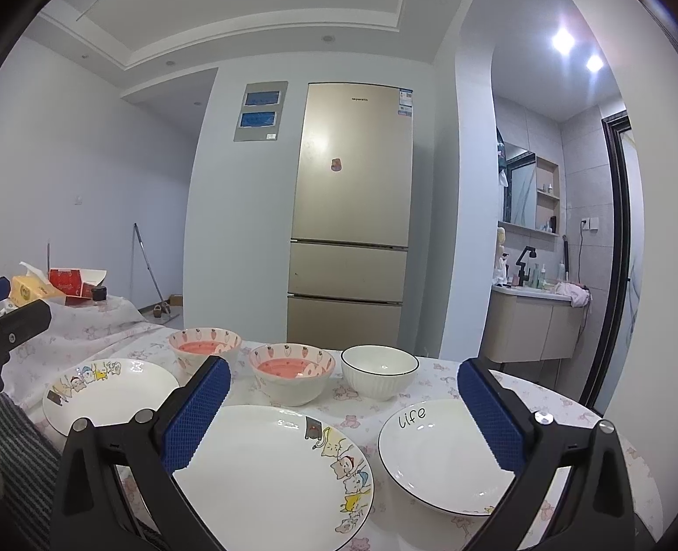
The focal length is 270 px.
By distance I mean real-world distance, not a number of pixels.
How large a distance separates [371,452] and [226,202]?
178.1 cm

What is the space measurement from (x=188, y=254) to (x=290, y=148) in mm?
1033

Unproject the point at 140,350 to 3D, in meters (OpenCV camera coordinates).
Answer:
(-0.385, 0.143, 0.406)

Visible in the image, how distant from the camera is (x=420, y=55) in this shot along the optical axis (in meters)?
1.44

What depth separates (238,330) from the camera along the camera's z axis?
1.77m

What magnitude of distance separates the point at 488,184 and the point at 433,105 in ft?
2.78

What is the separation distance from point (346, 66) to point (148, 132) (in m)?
2.35

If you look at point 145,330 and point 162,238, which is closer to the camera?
point 145,330

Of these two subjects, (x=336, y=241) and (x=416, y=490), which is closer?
(x=416, y=490)

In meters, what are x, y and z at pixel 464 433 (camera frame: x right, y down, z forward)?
(0.162, 0.204, 0.278)

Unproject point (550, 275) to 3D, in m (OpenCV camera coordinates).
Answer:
(1.617, -0.010, 1.603)

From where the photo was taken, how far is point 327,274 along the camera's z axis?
3.892ft

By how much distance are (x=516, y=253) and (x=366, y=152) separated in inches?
50.64

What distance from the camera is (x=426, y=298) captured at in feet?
5.33

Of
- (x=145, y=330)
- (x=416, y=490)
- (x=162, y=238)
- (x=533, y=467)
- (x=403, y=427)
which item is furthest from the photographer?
(x=162, y=238)

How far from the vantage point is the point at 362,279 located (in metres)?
1.18

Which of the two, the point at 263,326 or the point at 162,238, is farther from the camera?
the point at 162,238

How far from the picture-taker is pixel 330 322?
1203 mm

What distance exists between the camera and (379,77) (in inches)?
61.16

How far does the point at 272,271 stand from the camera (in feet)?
5.65

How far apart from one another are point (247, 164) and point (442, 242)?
1342 mm

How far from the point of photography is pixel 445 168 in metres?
1.40

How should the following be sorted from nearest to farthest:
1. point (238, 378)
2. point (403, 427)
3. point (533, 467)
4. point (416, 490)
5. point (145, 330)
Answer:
point (533, 467), point (416, 490), point (403, 427), point (238, 378), point (145, 330)
